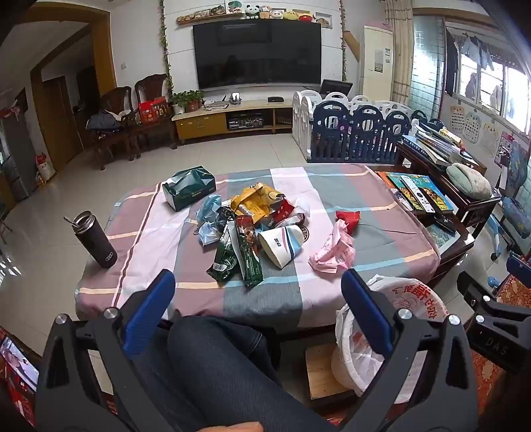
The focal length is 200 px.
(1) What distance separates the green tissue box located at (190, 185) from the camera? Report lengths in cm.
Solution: Roughly 60.2 cm.
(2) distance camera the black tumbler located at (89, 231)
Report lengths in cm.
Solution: 36.4 cm, roughly.
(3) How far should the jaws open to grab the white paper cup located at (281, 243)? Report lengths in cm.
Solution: 9.3 cm, roughly.
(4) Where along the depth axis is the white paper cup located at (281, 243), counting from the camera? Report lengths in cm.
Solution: Depth: 43.5 cm.
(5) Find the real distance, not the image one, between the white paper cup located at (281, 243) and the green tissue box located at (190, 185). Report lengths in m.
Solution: I get 0.340 m.
